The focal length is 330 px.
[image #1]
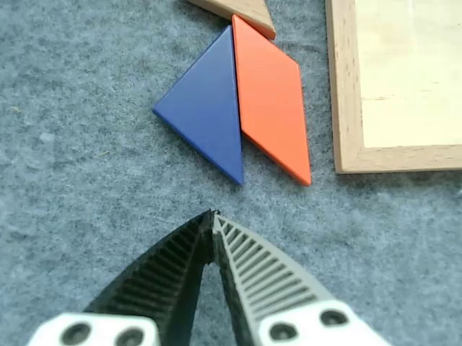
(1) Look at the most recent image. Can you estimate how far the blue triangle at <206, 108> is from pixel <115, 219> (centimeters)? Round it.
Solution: about 6 cm
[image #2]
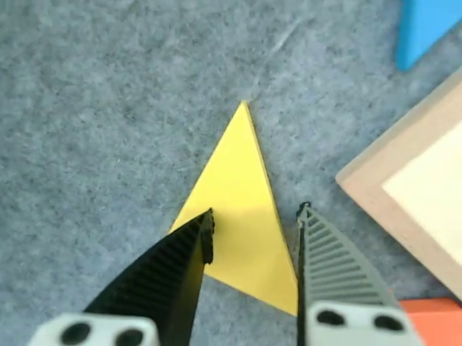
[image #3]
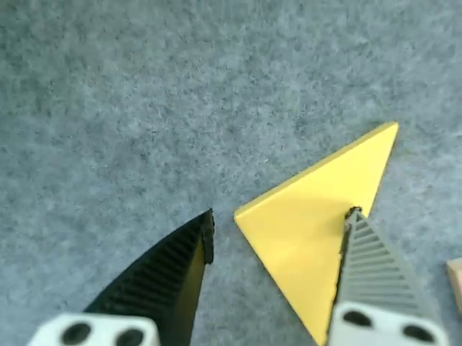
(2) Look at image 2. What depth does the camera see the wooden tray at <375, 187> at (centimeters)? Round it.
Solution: about 11 cm
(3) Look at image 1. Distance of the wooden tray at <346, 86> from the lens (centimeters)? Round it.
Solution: about 13 cm
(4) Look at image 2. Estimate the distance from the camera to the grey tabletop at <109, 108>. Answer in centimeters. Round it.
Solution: about 11 cm
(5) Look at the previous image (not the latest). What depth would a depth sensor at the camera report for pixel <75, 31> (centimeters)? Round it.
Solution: about 10 cm
